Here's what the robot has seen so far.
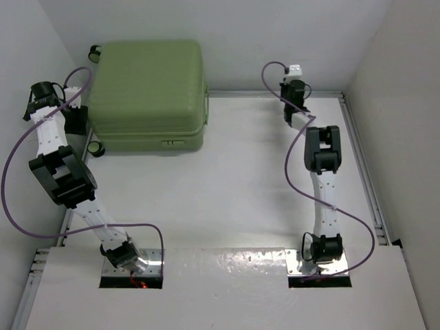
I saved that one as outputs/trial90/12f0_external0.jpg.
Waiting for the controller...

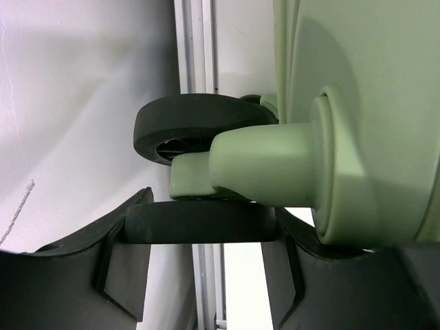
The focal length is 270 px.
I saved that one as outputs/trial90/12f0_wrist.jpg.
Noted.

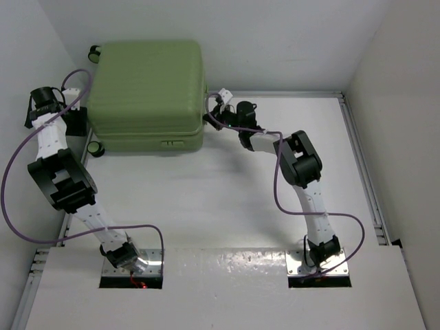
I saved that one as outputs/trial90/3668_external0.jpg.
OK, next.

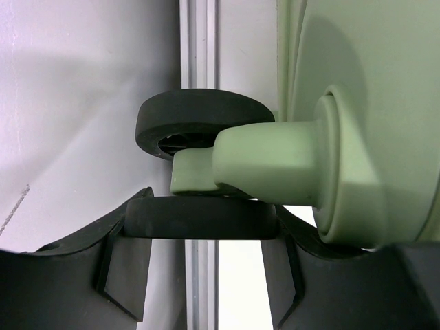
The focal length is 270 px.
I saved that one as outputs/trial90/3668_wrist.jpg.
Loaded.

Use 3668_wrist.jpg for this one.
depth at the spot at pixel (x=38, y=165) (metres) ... 0.175
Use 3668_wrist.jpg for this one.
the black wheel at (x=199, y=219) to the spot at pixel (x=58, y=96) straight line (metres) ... 0.155
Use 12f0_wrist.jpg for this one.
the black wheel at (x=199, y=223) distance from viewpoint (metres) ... 0.086
